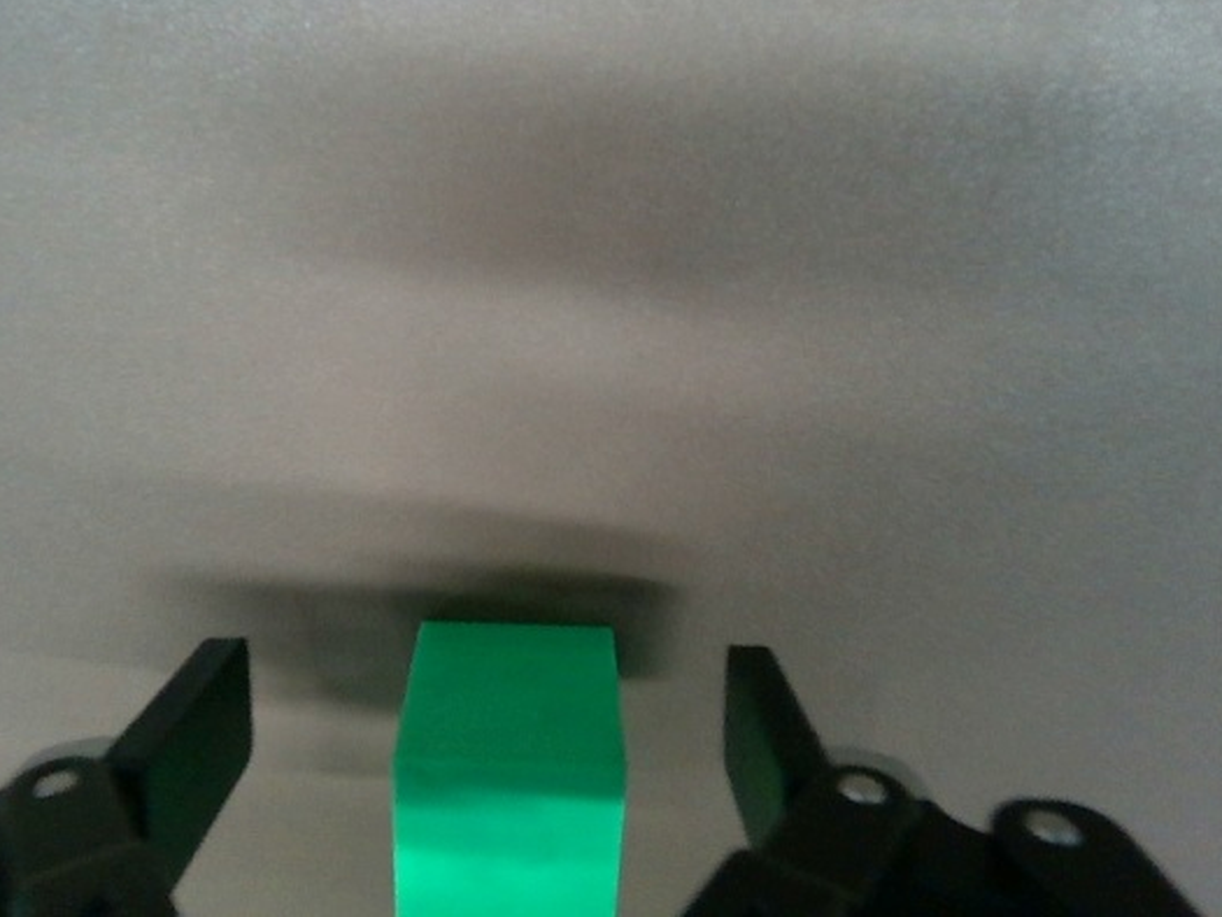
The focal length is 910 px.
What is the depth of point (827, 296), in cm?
14.2
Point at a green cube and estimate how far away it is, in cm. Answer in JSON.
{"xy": [508, 764], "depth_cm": 12.6}
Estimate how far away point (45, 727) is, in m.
0.172
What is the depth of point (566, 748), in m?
0.131
